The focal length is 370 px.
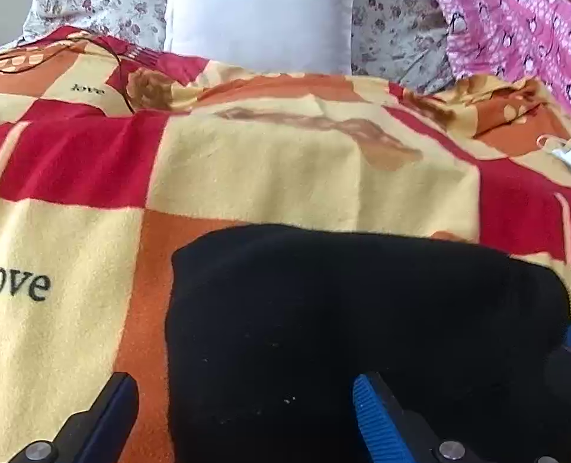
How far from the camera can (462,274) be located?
15.2cm

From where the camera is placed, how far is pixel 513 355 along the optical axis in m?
0.137

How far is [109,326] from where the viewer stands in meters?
0.167

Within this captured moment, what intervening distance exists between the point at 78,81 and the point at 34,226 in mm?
418

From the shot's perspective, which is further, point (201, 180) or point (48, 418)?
point (201, 180)

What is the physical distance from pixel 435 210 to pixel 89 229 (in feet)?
0.759

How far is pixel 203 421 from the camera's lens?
96 mm

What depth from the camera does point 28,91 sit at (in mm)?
424

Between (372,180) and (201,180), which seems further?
(372,180)

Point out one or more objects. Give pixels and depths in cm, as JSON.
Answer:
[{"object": "white square pillow", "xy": [257, 6], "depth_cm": 60.7}]

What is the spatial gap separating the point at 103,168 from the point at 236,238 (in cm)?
11.7

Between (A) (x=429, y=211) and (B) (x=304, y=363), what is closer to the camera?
(B) (x=304, y=363)

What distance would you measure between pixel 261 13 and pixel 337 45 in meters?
0.161

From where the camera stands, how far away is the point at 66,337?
156 millimetres

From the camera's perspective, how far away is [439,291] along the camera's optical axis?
146mm

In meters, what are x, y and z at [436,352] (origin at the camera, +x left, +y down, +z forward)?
(-0.062, 0.046, 0.133)

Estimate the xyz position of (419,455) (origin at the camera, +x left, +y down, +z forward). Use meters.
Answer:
(-0.033, 0.050, 0.068)

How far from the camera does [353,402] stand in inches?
4.24
